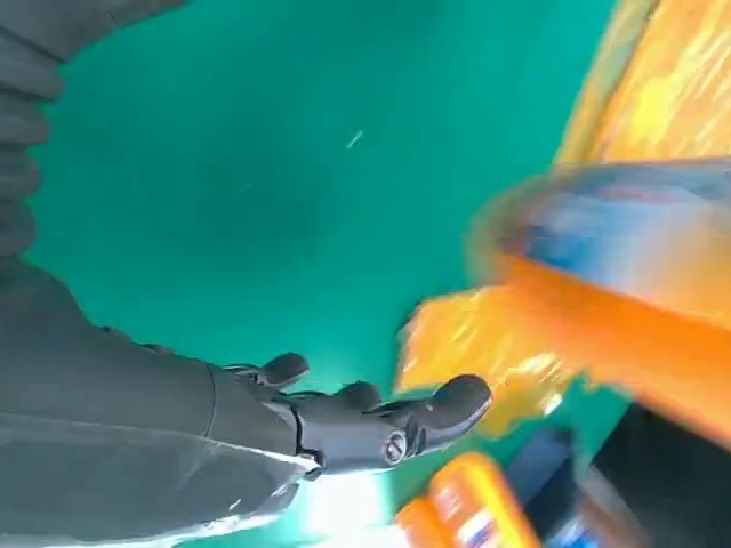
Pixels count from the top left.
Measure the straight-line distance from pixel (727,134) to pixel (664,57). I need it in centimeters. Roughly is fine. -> about 14 centimeters
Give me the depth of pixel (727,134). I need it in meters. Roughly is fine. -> about 0.49 meters
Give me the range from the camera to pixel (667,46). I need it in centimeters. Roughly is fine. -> about 40 centimeters
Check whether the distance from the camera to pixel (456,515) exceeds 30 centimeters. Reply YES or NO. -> YES
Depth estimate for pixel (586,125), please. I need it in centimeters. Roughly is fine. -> about 42 centimeters
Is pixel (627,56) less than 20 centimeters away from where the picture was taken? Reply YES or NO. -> NO
